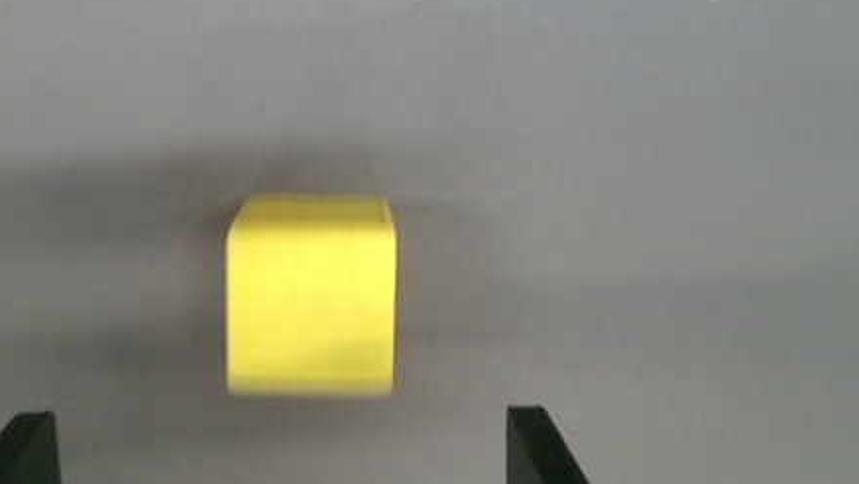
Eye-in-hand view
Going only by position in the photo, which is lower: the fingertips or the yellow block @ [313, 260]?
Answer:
In the photo, the fingertips appear lower than the yellow block @ [313, 260].
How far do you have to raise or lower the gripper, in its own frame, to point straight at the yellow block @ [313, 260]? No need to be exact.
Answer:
Go 3 cm up.
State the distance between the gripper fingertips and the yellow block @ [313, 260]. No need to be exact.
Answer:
That's about 4 cm.
